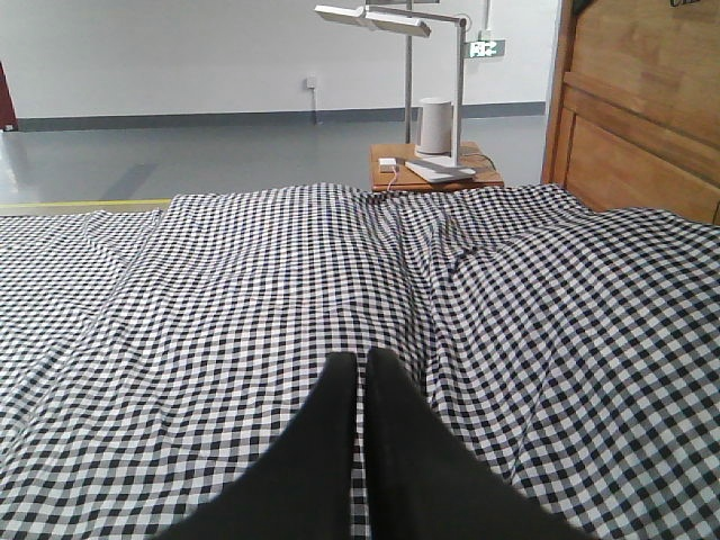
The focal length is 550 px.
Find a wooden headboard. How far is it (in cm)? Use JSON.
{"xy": [633, 141], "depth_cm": 109.8}
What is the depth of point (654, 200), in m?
1.03
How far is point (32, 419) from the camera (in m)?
0.68
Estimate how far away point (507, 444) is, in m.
0.67
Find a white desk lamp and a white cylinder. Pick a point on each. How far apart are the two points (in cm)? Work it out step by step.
White desk lamp: at (401, 21), depth: about 133.4 cm
White cylinder: at (435, 109), depth: about 183.9 cm
Gap in the image plane: about 16.6 cm
Depth gap = 183.9 - 133.4 = 50.5 cm
Total distance = sqrt(gap in the image plane^2 + depth gap^2) = sqrt(16.6^2 + 50.5^2) = 53.2 cm
